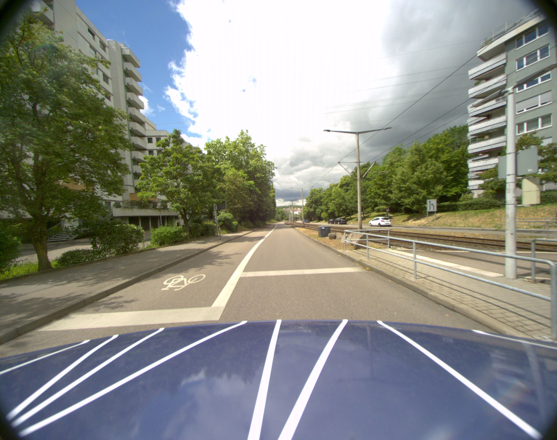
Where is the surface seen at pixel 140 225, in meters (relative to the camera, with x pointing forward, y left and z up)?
(29.89, 21.23, -0.44)

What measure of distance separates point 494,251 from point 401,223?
78.3 ft

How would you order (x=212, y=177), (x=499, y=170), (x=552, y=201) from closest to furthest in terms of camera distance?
1. (x=499, y=170)
2. (x=212, y=177)
3. (x=552, y=201)

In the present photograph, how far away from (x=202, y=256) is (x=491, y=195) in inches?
1484

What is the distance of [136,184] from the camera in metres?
14.5

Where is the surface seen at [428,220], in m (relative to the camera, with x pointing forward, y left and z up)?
(26.08, -19.80, 0.21)

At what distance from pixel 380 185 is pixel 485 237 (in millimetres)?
29077

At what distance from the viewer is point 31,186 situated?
6161 millimetres

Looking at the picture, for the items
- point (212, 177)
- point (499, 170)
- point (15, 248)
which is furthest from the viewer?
point (212, 177)

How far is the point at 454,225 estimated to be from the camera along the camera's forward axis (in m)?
21.2

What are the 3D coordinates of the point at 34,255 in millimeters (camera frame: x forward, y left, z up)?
(6270, 7864, -1057)

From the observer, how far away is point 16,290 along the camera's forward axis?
4.93 m

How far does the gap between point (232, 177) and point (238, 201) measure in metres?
4.31

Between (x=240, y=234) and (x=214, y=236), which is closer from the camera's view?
(x=214, y=236)

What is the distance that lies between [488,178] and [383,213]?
74.2ft

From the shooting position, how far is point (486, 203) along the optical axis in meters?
23.9

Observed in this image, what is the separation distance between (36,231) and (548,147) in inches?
1514

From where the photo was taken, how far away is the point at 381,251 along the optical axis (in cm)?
882

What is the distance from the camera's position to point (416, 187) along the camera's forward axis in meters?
27.3

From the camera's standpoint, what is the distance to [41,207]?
6.78 meters

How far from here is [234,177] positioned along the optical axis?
29088mm

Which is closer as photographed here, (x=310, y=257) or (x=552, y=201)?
(x=310, y=257)

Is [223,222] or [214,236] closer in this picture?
[214,236]
